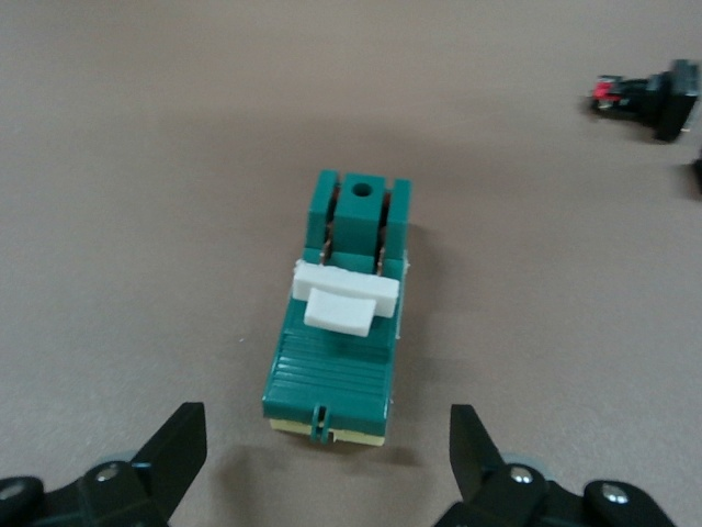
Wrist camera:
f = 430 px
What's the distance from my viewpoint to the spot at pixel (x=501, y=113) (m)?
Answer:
0.301 meters.
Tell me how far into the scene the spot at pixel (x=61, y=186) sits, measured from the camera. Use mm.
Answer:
245 millimeters.
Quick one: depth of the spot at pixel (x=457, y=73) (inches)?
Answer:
13.1 inches.
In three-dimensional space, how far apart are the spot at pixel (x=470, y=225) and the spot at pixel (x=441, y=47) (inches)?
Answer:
8.1 inches.
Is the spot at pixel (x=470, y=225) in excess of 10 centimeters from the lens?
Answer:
Yep.
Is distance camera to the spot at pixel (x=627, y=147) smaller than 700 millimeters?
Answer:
Yep.
